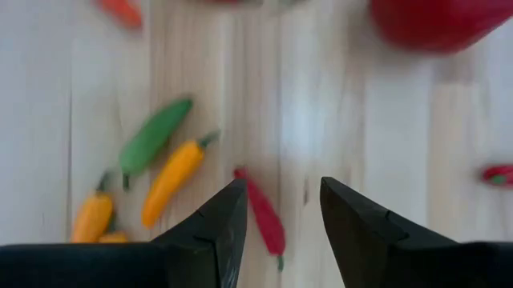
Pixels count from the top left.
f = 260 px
[request] Would the green chilli at (139, 151) have to move rightward in the picture to reach its centre? Return JSON.
[reply] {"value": "yes"}
[request] If the arm adds an item to the right end of the row formed by the red chilli at (271, 229) and the green chilli at (139, 151), which one does it go next to, the green chilli at (139, 151) or the red chilli at (271, 229)? Return JSON.
[reply] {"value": "the red chilli"}
[request] In a coordinate system for this image where y increases upward, would the green chilli at (139, 151) get a lower y value than the red chilli at (271, 229)? Return JSON.
[reply] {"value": "no"}
